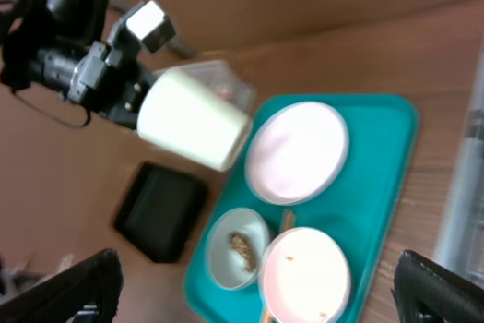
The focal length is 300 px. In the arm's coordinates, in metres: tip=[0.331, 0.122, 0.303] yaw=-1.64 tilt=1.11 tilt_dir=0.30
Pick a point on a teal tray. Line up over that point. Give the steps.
Teal tray: pixel (348, 211)
Where the gripper would land: (433, 319)
Error right in the picture ≈ -0.069 m
Error up in the picture ≈ 0.134 m
Picture right, in the arm's axes = (cos(yaw), sin(yaw)) = (cos(-1.64), sin(-1.64)) = (-0.069, -0.998)
Picture up, in the arm's axes = (-sin(yaw), cos(yaw)) = (0.998, -0.069)
Move = error right × picture right + error up × picture up = -0.069 × (-0.069, -0.998) + 0.134 × (0.998, -0.069) = (0.138, 0.060) m
New position = tip + move = (0.331, 0.122) + (0.138, 0.060) = (0.469, 0.182) m
Length of the move = √(0.138² + 0.060²) = 0.150 m
Already lined up (within 0.02 m)? 0.150 ≥ 0.02, so no
